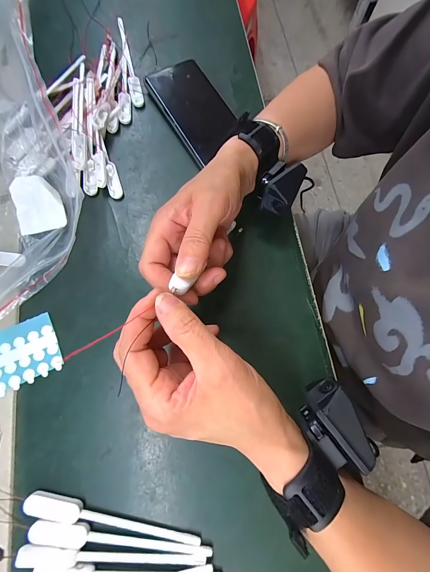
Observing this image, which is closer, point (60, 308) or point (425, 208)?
point (425, 208)

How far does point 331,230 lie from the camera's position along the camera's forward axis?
1.483 feet

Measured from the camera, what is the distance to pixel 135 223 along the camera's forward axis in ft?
1.023

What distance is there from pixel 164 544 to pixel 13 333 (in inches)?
9.12

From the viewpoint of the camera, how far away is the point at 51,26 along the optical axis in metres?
0.378

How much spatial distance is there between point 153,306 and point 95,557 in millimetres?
216

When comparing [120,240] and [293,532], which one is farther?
[120,240]

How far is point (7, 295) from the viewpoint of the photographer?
25.1cm

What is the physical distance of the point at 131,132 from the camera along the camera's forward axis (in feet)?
1.115

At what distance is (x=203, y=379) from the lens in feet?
0.551

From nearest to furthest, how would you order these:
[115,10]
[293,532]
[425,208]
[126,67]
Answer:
[293,532], [425,208], [126,67], [115,10]

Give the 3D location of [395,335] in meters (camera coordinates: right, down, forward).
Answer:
(0.164, 0.045, 0.246)

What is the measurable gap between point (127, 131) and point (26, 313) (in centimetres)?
24.1

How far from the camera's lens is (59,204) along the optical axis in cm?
29.4

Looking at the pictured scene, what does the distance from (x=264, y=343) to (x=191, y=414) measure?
13.3 centimetres

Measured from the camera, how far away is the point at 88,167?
1.027 feet

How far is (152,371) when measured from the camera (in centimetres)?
17.0

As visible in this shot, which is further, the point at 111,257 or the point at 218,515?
the point at 111,257

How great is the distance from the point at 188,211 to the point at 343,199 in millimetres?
1157

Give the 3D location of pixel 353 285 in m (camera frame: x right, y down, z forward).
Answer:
(0.158, -0.001, 0.309)

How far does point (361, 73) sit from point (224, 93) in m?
0.165

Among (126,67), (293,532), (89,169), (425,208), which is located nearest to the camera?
(293,532)

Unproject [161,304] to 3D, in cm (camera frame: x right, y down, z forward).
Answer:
(-3.4, 1.2, 17.8)
